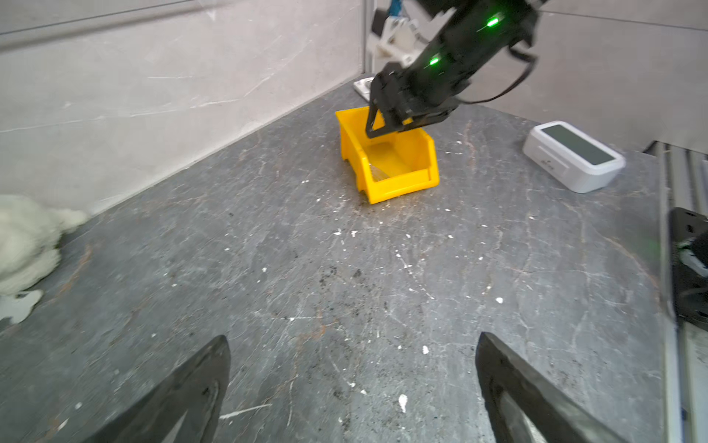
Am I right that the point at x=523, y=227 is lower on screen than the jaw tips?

no

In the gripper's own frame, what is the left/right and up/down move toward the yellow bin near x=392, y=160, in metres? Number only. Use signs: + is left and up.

[-0.078, -0.043]

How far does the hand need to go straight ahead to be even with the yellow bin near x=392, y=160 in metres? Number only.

0.422

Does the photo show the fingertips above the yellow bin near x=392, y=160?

no

